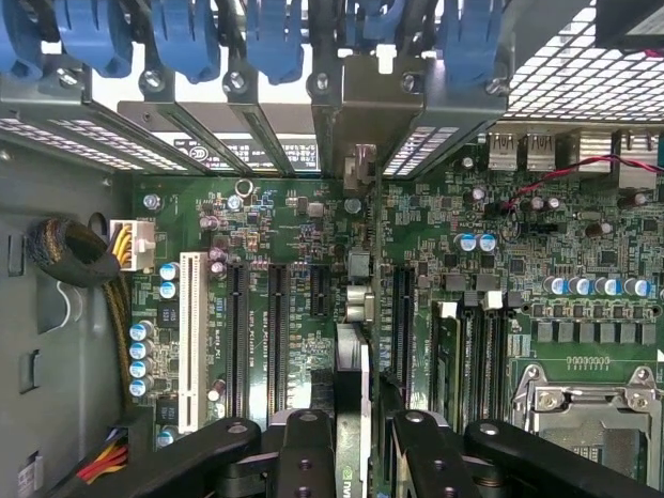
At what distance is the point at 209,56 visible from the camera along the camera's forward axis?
0.091 meters

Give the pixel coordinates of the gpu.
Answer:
[351,359]

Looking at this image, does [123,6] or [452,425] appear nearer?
[123,6]

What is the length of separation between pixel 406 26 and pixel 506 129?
0.359ft

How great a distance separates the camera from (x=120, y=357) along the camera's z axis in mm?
207

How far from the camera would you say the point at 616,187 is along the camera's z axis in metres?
0.182

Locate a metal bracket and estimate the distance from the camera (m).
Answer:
[351,107], 0.103 m

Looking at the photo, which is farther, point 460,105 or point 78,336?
point 78,336

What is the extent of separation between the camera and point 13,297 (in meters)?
0.144

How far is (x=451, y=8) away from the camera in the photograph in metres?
0.085

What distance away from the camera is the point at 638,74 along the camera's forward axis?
12.5 centimetres

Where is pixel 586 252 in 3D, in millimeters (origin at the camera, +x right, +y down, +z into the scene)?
(128, 2, 210)

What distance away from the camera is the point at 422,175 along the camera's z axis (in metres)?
0.203

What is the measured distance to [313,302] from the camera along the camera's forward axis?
0.677 feet

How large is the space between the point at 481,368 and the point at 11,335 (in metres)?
0.198

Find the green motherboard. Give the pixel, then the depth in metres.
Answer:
(279, 236), 0.210 metres

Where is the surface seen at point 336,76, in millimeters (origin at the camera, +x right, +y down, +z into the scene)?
(1, -42, 101)

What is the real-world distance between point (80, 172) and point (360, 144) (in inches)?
4.86

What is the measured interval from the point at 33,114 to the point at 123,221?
0.268 ft

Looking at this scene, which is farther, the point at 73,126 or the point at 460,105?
the point at 73,126
